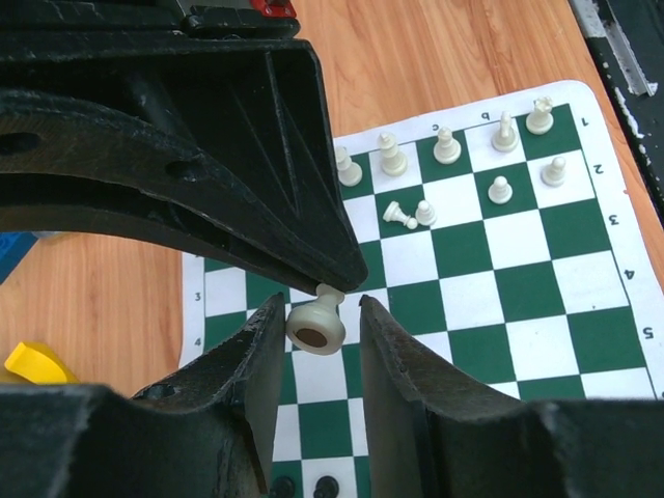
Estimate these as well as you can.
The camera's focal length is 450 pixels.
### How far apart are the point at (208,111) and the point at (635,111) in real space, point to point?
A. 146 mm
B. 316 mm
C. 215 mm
B

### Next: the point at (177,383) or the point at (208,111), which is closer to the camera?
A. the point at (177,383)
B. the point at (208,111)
A

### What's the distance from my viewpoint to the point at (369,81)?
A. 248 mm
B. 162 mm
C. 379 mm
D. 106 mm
C

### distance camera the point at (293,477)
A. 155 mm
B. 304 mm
B

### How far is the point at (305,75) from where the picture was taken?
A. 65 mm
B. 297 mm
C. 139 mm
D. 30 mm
C

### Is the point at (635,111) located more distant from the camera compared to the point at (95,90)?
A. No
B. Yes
B

